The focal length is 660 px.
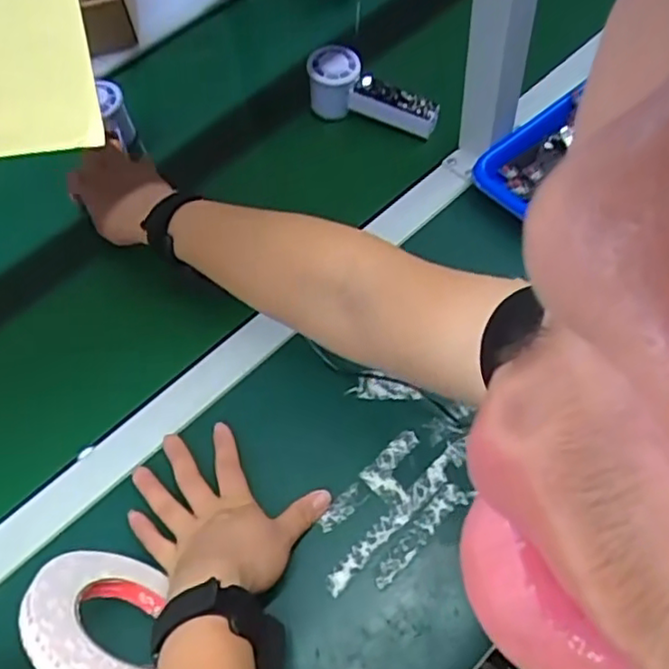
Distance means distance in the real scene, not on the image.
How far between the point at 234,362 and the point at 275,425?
0.074 metres

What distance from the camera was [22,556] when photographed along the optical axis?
0.525 meters

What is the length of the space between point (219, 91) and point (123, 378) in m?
0.479

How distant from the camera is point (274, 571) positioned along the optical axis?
0.459 metres

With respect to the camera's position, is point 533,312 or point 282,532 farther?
point 282,532

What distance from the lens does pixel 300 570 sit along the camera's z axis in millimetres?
504

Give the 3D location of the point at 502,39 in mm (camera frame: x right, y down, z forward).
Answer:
(145, -254, 569)

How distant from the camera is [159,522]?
0.515 meters

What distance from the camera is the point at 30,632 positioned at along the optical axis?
38.7 centimetres

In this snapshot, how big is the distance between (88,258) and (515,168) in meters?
0.436

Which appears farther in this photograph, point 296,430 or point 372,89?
point 372,89

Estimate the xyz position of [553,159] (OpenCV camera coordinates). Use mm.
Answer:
(217, -174, 654)

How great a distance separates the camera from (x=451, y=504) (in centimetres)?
52.1

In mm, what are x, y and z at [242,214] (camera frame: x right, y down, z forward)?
(-73, -96, 528)

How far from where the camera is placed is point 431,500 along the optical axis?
1.714 feet

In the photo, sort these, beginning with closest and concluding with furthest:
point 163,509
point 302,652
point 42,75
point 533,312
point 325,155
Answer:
point 42,75, point 533,312, point 302,652, point 163,509, point 325,155

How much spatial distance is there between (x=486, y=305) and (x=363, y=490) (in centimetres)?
20.2

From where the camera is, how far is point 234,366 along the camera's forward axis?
1.952 feet

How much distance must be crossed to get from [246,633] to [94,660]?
0.298 ft

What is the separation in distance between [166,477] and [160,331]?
178 mm

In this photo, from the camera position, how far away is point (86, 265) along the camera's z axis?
25.69 inches

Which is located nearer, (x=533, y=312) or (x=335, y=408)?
(x=533, y=312)

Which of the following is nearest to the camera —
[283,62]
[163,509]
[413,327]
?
[413,327]
